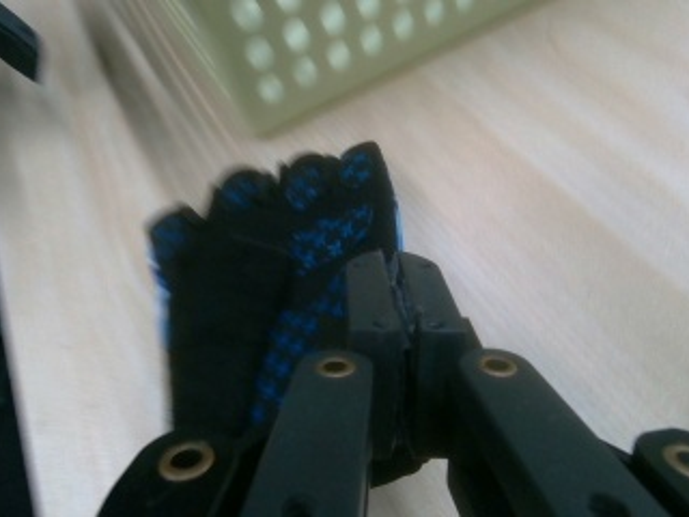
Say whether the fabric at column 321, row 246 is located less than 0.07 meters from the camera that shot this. nope
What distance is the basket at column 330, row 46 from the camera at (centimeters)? Around 17.7 centimeters.
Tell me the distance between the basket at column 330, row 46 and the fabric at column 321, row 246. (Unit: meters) I'd say 0.079 meters.
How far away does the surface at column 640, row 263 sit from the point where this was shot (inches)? 5.8 inches from the camera.
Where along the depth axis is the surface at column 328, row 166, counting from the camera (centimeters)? I'd say 17.7 centimeters.
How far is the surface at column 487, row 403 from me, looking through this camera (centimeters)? Roughly 6.2 centimeters.
